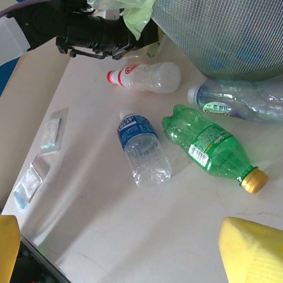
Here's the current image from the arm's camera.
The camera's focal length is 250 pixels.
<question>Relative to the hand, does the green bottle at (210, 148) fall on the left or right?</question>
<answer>Easy: right.</answer>
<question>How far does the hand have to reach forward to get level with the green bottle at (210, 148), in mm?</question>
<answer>It's 217 mm.</answer>
